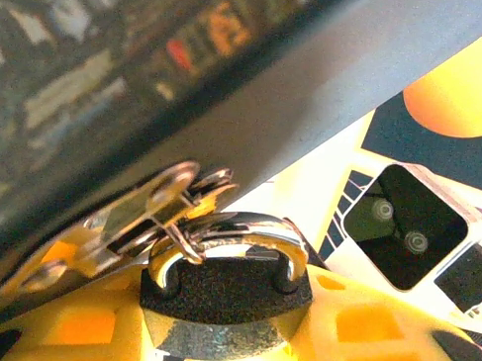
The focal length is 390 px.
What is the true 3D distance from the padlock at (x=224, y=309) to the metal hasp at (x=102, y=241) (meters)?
0.024 m.
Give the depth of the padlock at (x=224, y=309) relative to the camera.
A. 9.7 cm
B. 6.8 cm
B
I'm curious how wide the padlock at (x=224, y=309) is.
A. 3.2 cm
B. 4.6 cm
A
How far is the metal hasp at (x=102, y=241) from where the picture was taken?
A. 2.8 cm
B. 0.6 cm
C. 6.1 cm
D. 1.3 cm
C
